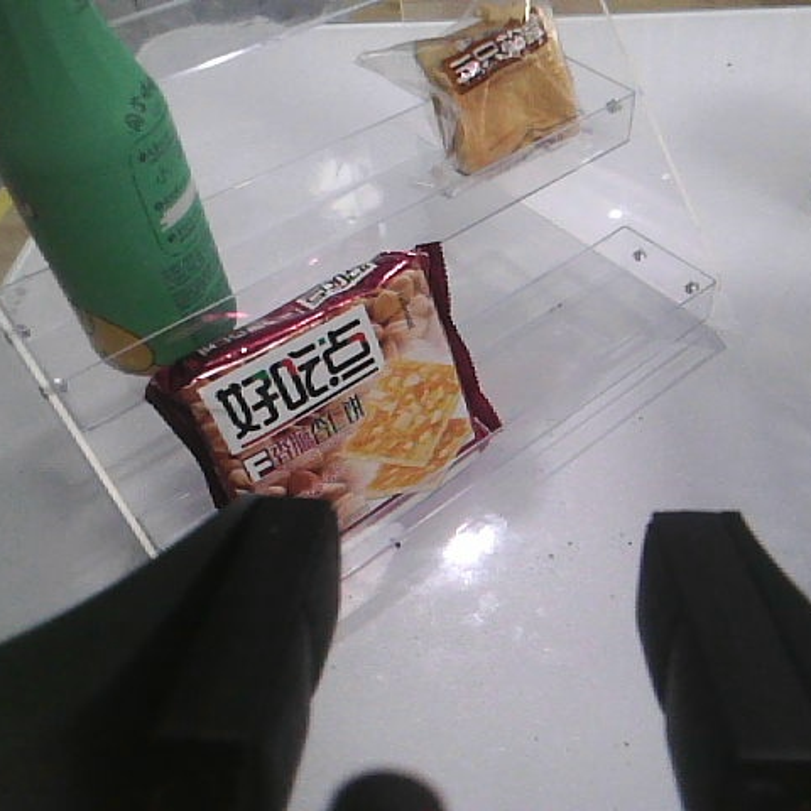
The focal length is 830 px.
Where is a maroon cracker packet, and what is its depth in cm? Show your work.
Position in the image: (347, 397)
Opposite edges: (207, 478), (460, 340)
Span in pixels = sqrt((460 - 207)^2 + (478 - 340)^2) = 288 px
True span ≈ 13.6 cm
Distance from the camera = focal length * true span / span in pixels = 830 * 13.6 / 288 = 39.2 cm
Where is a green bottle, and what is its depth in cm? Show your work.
Position in the image: (83, 144)
Opposite edges: (17, 208), (172, 125)
Span in pixels = sqrt((172 - 17)^2 + (208 - 125)^2) = 176 px
True span ≈ 6.5 cm
Distance from the camera = focal length * true span / span in pixels = 830 * 6.5 / 176 = 30.7 cm
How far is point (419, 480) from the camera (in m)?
0.426
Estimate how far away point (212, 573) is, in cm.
9.3
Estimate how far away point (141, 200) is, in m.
0.318
